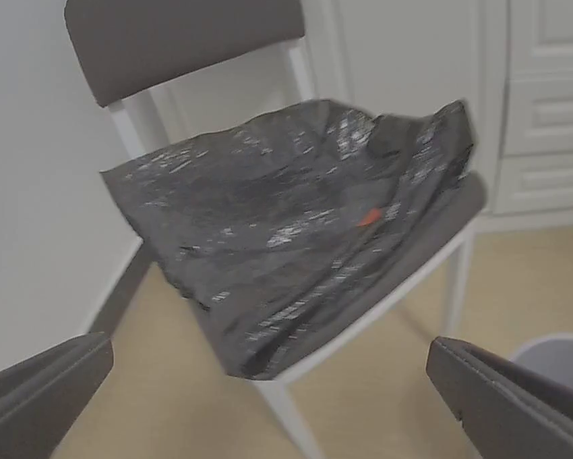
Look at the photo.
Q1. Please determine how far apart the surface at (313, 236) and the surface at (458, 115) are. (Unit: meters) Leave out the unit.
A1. 0.213

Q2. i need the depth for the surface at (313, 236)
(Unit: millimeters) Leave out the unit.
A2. 373

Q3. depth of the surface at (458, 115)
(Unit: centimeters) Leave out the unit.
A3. 35.9

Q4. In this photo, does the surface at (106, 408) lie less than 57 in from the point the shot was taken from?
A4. yes

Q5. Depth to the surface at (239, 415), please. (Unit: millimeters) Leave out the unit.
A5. 692

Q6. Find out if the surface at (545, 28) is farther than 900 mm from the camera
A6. no

